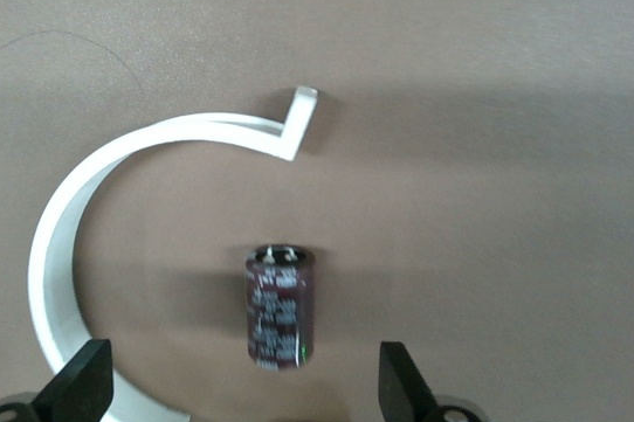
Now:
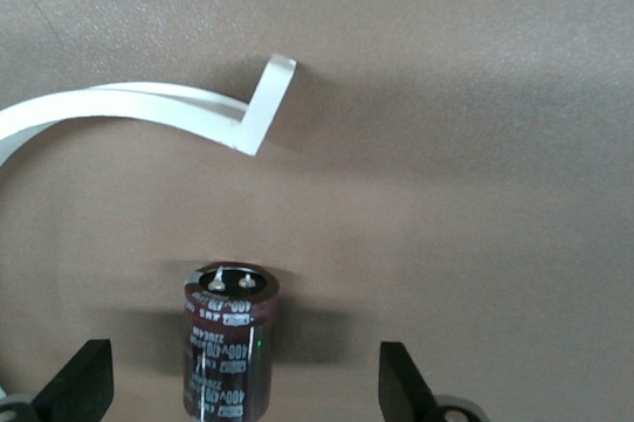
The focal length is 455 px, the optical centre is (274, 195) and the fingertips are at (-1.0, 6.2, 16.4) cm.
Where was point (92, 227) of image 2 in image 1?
[170, 225]
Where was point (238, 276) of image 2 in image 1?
[283, 253]
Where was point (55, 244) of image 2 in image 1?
[142, 240]
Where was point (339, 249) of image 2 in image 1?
[360, 227]
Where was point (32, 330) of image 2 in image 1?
[126, 308]
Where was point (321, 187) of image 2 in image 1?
[342, 181]
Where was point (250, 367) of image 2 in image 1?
[299, 320]
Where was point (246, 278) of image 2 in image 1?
[290, 253]
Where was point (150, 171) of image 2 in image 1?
[211, 178]
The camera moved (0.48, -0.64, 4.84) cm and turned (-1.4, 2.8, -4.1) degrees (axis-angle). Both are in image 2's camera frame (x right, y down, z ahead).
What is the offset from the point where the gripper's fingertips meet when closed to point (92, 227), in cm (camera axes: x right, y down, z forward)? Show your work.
Match in image 1: (170, 225)
Lens distortion: small
Without the rotation = (170, 225) rotated by (1.4, -2.8, 4.1) degrees = (145, 206)
Disparity in x = 145 − 92 = 53 px
Pixels from centre = 145 − 274 = -129 px
Depth = (focal length × move right − pixels from centre × move ahead) ÷ disparity = (455 × 0.48 − (-129) × 4.84) ÷ 53 = (218.4 − (-624.36)) ÷ 53 = 842.76 ÷ 53 = 15.9 cm
Right of the camera = (x − centre x) × depth ÷ focal length = (92 − 274) × 15.9 ÷ 455 = -6.4 cm
Down from the camera = (y − centre y) × depth ÷ focal length = (227 − 195) × 15.9 ÷ 455 = 1.1 cm
Offset = (right, down, depth) − fingertips = (-6.4, 1.1, 15.9) − (-1.0, 6.2, 16.4) = (-5.4, -5.1, -0.5) cm
Between the fingers? no
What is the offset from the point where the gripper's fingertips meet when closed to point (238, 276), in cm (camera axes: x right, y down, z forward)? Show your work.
Match in image 1: (283, 253)
Lens distortion: small
Without the rotation = (283, 253) rotated by (1.4, -2.8, 4.1) degrees = (257, 241)
Disparity in y = 241 − 276 = -35 px
Pixels from centre = 241 − 195 = 46 px
Depth = (focal length × move down − pixels from centre × move ahead) ÷ disparity = (455 × (-0.64) − 46 × 4.84) ÷ (-35) = (-291.2 − 222.64) ÷ (-35) = -513.84 ÷ (-35) = 14.7 cm
Right of the camera = (x − centre x) × depth ÷ focal length = (238 − 274) × 14.7 ÷ 455 = -1.2 cm
Down from the camera = (y − centre y) × depth ÷ focal length = (276 − 195) × 14.7 ÷ 455 = 2.6 cm
Offset = (right, down, depth) − fingertips = (-1.2, 2.6, 14.7) − (-1.0, 6.2, 16.4) = (-0.2, -3.6, -1.7) cm
Between the fingers? no
